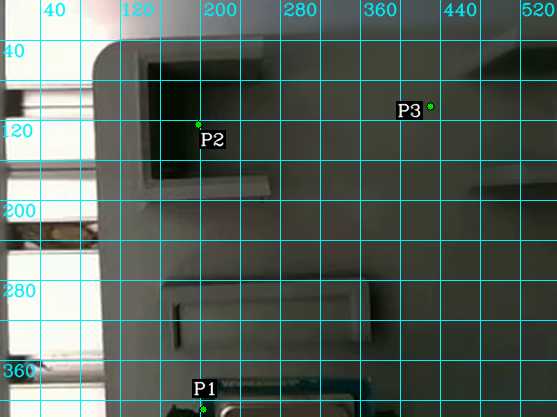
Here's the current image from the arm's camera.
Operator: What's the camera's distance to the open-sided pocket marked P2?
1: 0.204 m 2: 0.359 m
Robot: 1
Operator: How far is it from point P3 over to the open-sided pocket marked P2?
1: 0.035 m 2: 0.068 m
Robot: 2
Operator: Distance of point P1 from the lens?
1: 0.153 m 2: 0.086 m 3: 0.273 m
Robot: 1
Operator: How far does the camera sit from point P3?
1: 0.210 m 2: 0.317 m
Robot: 1
